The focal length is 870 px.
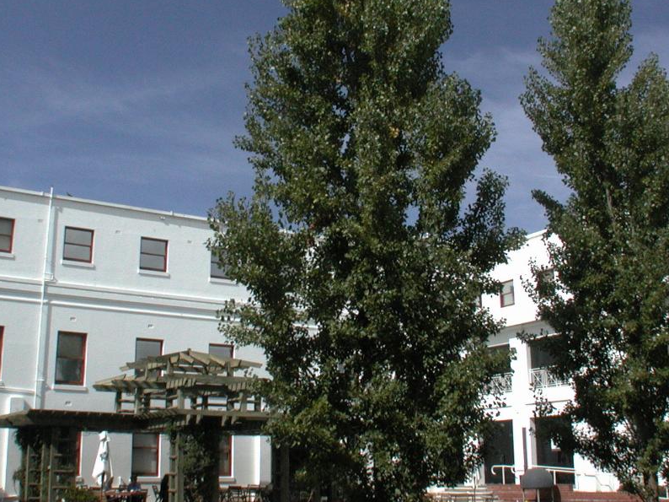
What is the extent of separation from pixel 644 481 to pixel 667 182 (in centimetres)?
572

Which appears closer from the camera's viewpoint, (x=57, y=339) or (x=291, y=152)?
(x=291, y=152)

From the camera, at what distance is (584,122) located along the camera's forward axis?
17.7 metres

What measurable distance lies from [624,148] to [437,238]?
5970mm

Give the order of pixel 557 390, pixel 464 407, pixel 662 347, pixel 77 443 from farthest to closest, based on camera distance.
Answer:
pixel 557 390, pixel 77 443, pixel 662 347, pixel 464 407

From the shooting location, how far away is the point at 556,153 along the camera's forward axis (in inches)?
717

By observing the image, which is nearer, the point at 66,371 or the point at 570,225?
the point at 570,225

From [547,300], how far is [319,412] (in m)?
7.38

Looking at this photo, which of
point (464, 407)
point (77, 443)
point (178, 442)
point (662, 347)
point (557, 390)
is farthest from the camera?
point (557, 390)

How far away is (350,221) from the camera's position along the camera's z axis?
12.9 meters

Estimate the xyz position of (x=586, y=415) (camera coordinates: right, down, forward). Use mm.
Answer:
(4920, 3203, 17120)

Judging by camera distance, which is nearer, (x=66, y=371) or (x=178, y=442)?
(x=178, y=442)

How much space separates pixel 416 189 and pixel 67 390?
734 inches

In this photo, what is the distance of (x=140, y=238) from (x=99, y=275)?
2018 mm

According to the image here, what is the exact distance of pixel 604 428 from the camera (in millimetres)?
16809

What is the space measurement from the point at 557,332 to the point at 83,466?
54.9 feet

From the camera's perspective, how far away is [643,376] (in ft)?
51.7

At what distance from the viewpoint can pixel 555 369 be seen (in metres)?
18.0

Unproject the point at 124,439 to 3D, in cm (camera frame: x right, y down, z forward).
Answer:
(-679, 608, 2881)

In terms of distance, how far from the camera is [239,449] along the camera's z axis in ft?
102

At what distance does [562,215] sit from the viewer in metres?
17.5

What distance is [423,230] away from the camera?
527 inches

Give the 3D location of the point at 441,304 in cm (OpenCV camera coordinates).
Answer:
(159, 78, 1301)
